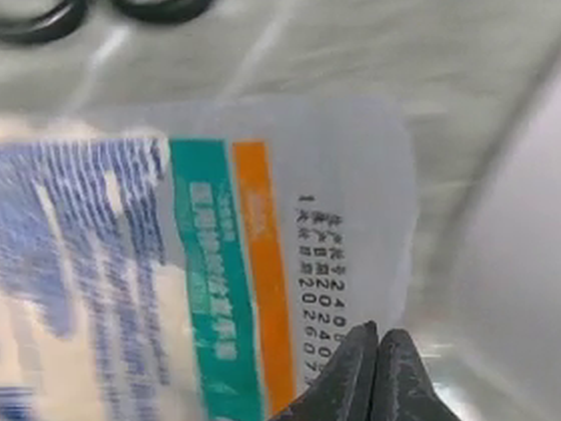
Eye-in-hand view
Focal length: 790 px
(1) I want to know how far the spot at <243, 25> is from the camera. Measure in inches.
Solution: Around 8.2 inches.
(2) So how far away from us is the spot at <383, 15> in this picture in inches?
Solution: Approximately 8.5 inches.
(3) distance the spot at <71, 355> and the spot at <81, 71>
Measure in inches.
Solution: Straight line: 2.7 inches.
